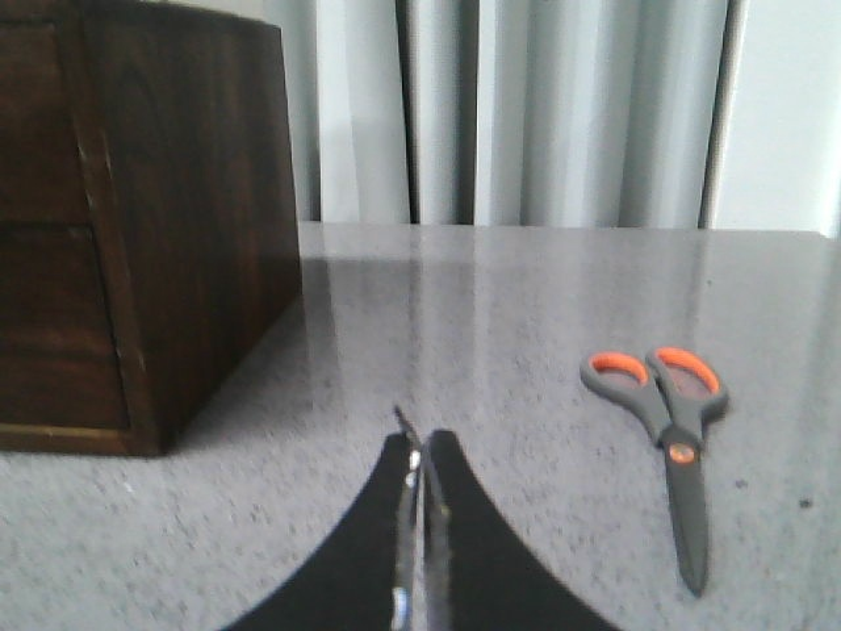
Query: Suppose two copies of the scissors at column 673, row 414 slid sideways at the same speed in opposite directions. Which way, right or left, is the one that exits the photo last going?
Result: left
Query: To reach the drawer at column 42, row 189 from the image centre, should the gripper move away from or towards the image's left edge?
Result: towards
